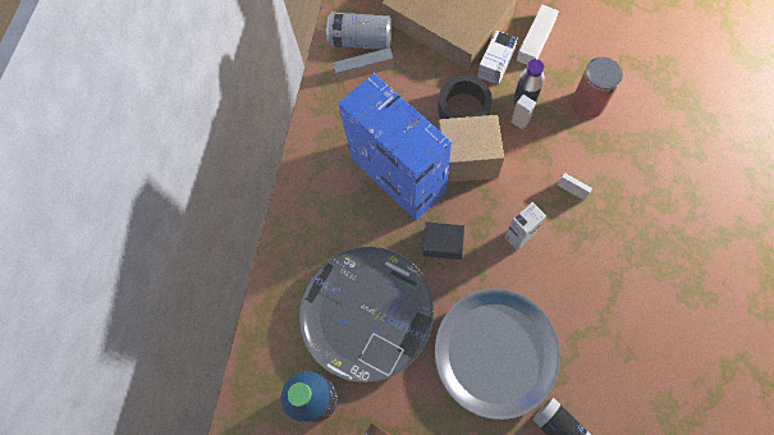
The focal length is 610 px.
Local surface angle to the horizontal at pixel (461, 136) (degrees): 0°
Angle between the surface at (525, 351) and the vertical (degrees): 90°
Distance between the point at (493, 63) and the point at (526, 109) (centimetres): 13.1 centimeters
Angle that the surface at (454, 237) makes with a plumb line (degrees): 90°
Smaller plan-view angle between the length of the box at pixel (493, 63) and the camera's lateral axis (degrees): 64°
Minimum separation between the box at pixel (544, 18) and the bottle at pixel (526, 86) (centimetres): 5.6 centimeters
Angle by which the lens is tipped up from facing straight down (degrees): 18°
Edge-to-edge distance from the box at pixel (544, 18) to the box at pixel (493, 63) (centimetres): 1.2 centimeters
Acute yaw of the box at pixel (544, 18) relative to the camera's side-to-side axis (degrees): 63°
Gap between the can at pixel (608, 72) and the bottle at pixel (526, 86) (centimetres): 6.9 centimeters
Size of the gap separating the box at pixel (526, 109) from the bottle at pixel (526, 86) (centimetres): 1.3 centimeters
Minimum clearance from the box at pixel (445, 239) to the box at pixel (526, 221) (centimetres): 7.4 centimeters
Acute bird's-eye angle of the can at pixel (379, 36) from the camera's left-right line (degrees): 5°
